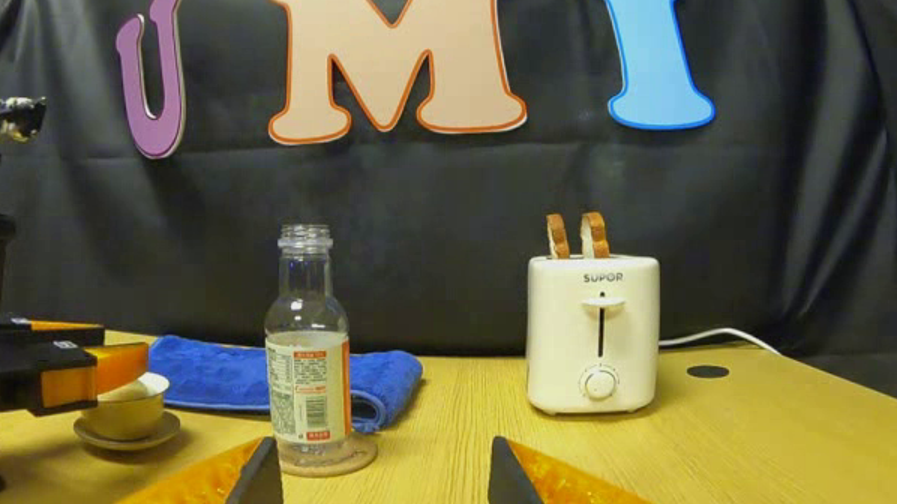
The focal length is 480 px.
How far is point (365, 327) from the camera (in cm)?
70.6
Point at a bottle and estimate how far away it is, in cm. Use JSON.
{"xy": [308, 327], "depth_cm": 33.3}
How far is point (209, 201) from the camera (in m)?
0.718
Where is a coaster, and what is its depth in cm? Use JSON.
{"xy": [167, 432], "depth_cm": 34.3}
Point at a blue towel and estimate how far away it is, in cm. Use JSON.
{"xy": [213, 372], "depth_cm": 49.5}
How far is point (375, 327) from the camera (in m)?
0.703
